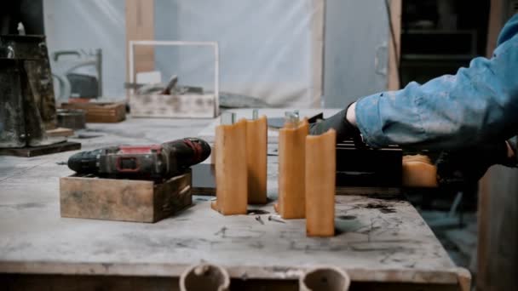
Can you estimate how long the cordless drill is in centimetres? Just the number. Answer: 20
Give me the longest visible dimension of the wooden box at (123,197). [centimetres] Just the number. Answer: 18
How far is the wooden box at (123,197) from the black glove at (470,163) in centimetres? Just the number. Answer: 54
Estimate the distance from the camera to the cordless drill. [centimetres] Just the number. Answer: 121
